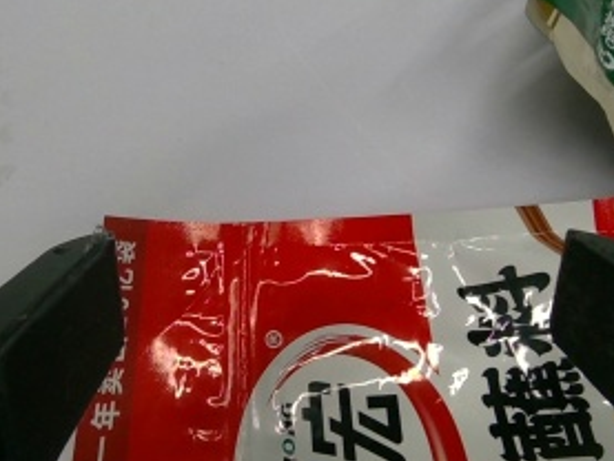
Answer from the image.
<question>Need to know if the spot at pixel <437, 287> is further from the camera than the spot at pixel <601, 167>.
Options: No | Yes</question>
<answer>No</answer>
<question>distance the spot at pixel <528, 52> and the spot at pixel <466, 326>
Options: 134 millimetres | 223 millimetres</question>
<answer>134 millimetres</answer>
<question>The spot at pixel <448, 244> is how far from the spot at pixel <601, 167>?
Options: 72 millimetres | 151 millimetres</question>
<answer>72 millimetres</answer>
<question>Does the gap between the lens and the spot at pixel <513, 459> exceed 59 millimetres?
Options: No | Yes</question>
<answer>Yes</answer>
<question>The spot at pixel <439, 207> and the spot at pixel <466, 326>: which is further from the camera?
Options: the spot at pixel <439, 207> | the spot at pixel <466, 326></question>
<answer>the spot at pixel <439, 207></answer>
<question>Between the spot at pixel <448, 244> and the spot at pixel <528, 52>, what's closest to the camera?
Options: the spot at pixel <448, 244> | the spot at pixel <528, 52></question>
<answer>the spot at pixel <448, 244></answer>
